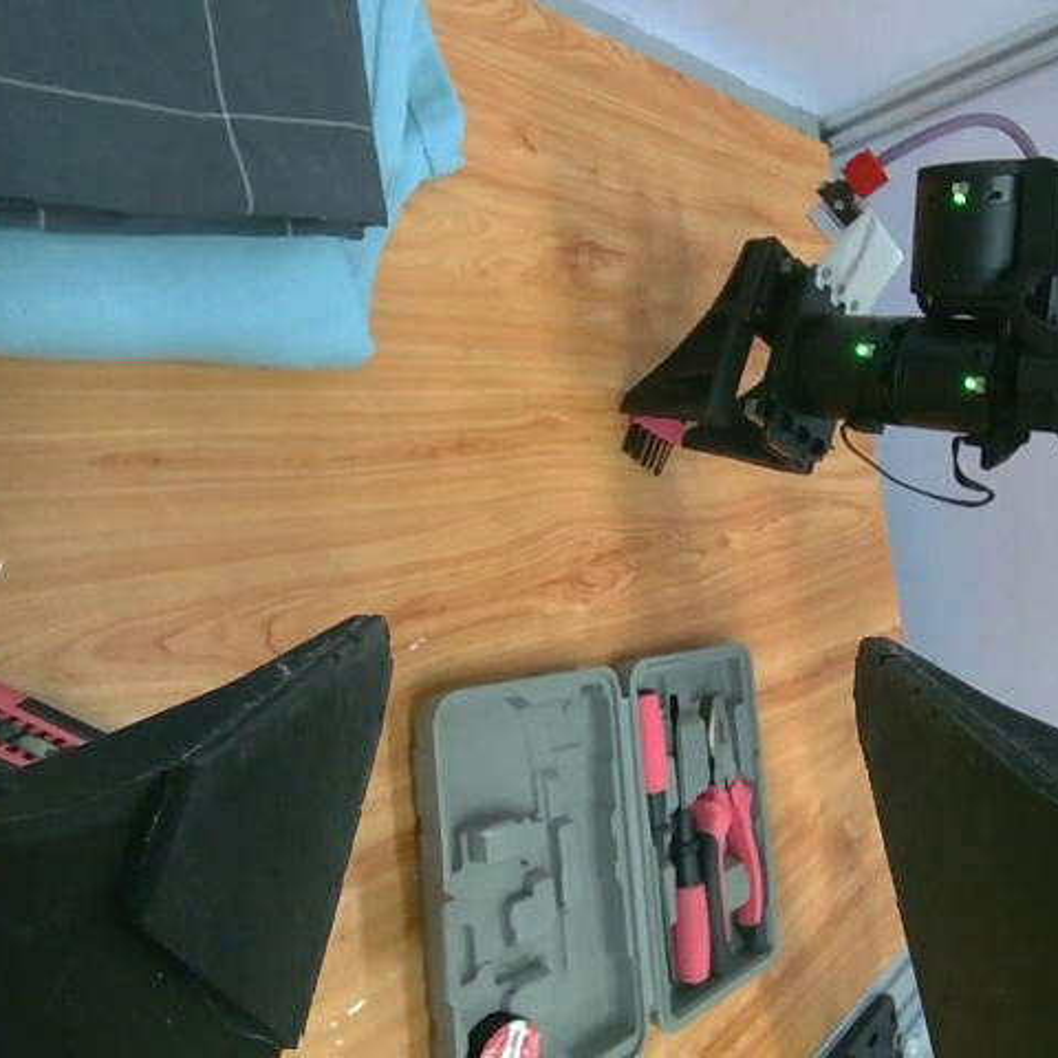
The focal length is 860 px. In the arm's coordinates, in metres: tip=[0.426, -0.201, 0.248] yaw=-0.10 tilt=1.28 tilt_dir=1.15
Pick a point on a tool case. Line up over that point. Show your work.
Tool case: pixel (547, 880)
Where the gripper would land: (132, 694)
Offset right in the image ≈ 0.195 m
Offset up in the image ≈ -0.072 m
Image right, in the arm's axes = (cos(yaw), sin(yaw)) = (cos(-0.10), sin(-0.10)) = (0.995, -0.100)
Image up, in the arm's axes = (-sin(yaw), cos(yaw)) = (0.100, 0.995)
Move = offset right · image right + offset up · image up = 0.195 · (0.995, -0.100) + (-0.072) · (0.100, 0.995) = (0.187, -0.091) m
Target = tip + move = (0.426, -0.201) + (0.187, -0.091) = (0.613, -0.292) m
Distance to move = √(0.187² + (-0.091)²) = 0.208 m
Lined up to begin with (within 0.02 m)? 0.208 ≥ 0.02, so no
